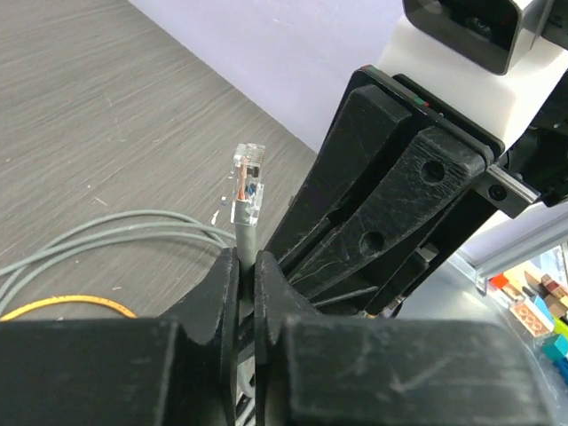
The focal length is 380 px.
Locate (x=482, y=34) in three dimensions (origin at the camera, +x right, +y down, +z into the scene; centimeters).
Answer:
(5.9, -5.3, 11.9)

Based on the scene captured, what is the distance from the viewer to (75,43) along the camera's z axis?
0.57 m

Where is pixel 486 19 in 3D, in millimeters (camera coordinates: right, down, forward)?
(57, -55, 114)

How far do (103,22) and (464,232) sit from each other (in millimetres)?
696

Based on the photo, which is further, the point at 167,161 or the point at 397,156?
the point at 167,161

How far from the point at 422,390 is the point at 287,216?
12.6 cm

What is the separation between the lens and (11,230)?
37.2cm

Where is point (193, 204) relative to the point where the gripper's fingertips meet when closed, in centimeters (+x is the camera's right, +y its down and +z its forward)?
(-10.8, -3.0, 36.7)

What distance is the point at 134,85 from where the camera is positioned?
1.916 feet

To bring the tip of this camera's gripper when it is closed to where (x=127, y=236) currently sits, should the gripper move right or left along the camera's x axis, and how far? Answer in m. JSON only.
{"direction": "left", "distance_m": 0.168}

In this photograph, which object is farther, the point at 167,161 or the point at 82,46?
the point at 82,46

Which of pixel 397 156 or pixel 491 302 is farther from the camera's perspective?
pixel 491 302

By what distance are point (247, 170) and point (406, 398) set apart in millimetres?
88

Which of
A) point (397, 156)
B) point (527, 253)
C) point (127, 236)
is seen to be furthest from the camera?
point (527, 253)

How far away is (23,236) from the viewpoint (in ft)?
1.23

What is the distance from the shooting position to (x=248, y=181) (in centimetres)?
11.2

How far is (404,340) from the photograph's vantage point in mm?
34

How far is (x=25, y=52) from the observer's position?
511 millimetres

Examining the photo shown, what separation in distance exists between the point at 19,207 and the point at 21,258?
63mm

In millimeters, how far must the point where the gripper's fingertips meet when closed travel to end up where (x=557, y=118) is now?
151

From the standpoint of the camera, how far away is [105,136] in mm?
501

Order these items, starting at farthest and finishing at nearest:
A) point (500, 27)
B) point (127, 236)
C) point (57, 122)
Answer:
1. point (57, 122)
2. point (127, 236)
3. point (500, 27)

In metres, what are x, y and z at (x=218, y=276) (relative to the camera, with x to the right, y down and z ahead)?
(-0.019, 0.018, 0.110)

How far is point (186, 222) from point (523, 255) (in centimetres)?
60.7

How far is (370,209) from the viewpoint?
142 millimetres

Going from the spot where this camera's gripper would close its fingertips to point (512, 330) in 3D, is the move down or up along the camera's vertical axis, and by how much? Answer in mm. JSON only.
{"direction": "down", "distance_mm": 194}

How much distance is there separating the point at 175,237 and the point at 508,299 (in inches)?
25.96
